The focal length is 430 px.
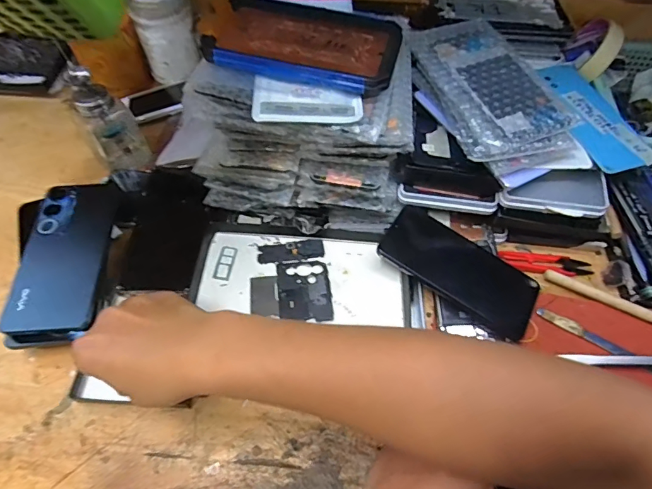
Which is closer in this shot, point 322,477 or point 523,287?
point 322,477

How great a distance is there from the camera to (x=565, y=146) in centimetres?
38.8

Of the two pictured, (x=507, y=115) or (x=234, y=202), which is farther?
(x=234, y=202)

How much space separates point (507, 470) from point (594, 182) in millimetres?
305

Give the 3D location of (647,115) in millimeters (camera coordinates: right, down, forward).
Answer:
(405, -163, 532)

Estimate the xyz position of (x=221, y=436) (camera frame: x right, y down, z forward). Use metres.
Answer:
(-0.087, 0.162, 0.367)

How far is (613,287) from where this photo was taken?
42.9cm

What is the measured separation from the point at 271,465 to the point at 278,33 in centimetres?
38.2

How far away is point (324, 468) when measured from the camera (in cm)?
35.0

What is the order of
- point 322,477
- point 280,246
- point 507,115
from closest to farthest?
point 322,477, point 507,115, point 280,246

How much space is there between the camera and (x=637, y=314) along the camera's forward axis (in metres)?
0.40

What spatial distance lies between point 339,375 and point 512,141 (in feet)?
0.85

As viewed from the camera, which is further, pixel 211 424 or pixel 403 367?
pixel 211 424

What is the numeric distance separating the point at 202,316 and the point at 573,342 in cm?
33.4

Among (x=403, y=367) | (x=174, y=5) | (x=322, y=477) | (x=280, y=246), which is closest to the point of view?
(x=403, y=367)

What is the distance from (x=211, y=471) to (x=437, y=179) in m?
0.34

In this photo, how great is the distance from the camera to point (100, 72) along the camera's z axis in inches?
21.79

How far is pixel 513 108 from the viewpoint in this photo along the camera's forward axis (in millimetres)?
389

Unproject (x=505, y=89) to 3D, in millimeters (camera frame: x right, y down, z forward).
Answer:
(169, -145, 402)

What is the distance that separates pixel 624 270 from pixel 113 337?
1.528 ft

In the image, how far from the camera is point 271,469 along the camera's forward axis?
0.35 m

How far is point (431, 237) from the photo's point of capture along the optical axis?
0.52 meters

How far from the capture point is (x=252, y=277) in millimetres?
415
